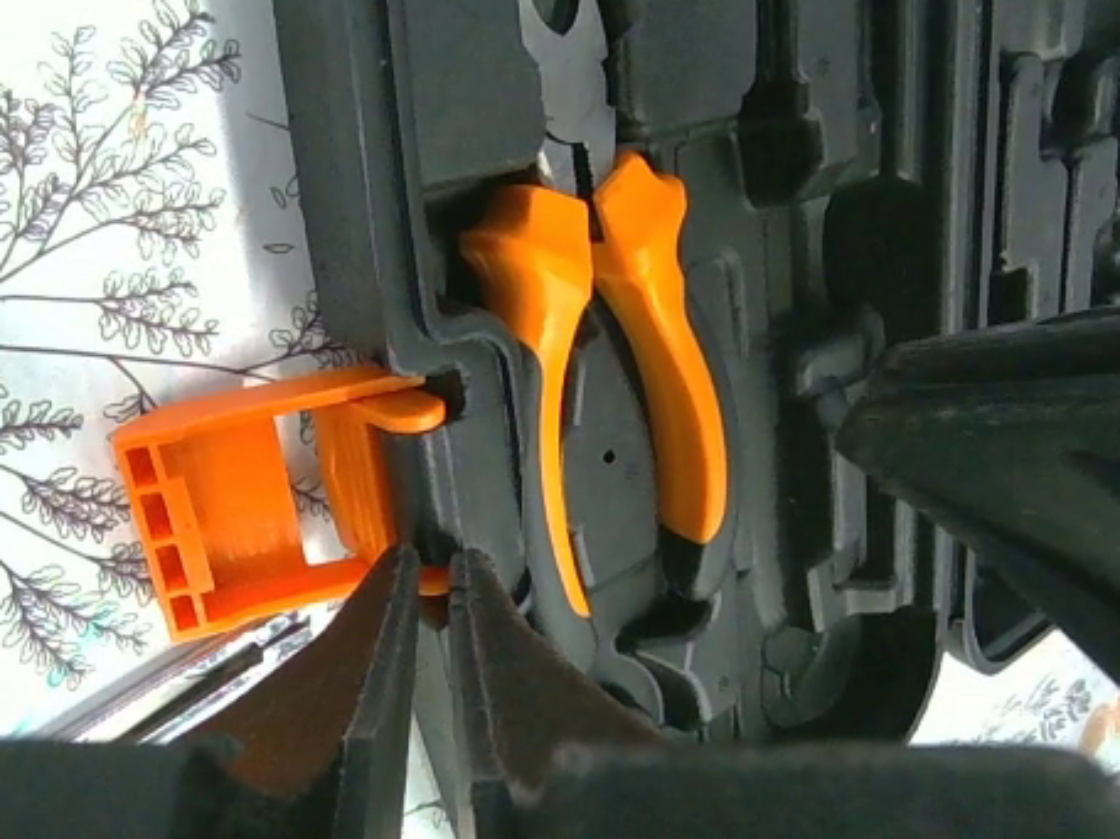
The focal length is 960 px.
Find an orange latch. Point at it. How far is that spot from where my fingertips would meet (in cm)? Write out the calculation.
Where the fingertips would meet: pixel (426, 568), depth ~ 14.9 cm
Orange latch: pixel (237, 512), depth ~ 15.0 cm
Ahead = object depth - fingertip depth = 15.0 - 14.9 = 0.1 cm
Right of the fingertips ~ -3.0 cm
Down from the fingertips ~ -0.8 cm
Total distance = sqrt(ahead**2 + right**2 + down**2) = sqrt(0.1**2 + (-3.0)**2 + (-0.8)**2) = 3.1 cm
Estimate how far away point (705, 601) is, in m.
0.210
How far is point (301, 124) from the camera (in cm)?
13.2
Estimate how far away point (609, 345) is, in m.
0.174
